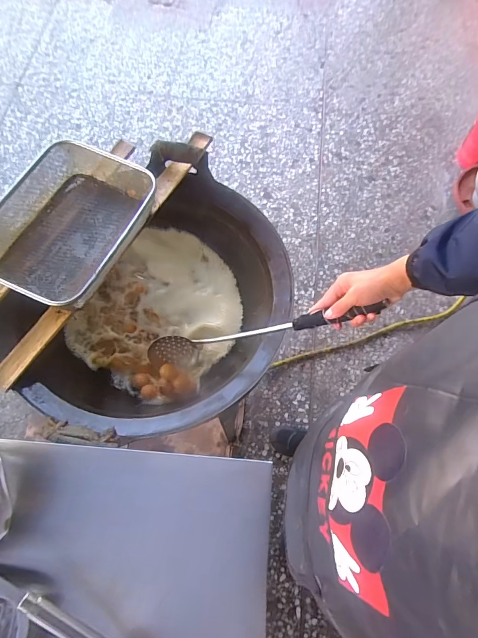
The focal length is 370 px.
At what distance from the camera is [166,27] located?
218.7 centimetres

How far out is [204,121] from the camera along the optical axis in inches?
74.58

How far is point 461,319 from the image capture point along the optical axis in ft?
0.88

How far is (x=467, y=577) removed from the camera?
0.554 feet

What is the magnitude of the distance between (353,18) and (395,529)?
8.936 feet

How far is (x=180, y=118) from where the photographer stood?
1.92 meters

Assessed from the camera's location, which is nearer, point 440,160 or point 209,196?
point 209,196

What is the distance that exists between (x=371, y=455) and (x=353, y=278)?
317 mm

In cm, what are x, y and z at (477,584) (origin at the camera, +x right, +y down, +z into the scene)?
(11.0, 12.3, 16.3)

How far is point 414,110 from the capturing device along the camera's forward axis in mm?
1920

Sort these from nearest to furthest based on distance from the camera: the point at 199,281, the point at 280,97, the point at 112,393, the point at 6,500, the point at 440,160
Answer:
the point at 6,500
the point at 112,393
the point at 199,281
the point at 440,160
the point at 280,97

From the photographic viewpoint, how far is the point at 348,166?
177.6 centimetres

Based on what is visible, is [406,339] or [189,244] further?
[406,339]

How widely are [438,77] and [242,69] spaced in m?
1.03

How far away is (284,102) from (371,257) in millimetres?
978

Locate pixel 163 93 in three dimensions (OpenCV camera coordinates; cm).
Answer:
(-39.1, -116.0, 197.8)

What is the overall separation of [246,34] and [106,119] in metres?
0.96

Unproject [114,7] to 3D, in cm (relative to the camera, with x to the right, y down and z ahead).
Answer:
(-71.7, -178.7, 223.0)

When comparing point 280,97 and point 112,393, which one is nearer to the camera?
point 112,393

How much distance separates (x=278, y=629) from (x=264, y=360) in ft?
3.11

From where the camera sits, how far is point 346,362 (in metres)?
1.40

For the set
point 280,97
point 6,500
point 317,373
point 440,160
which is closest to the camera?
point 6,500

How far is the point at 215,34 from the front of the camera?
215.2 centimetres
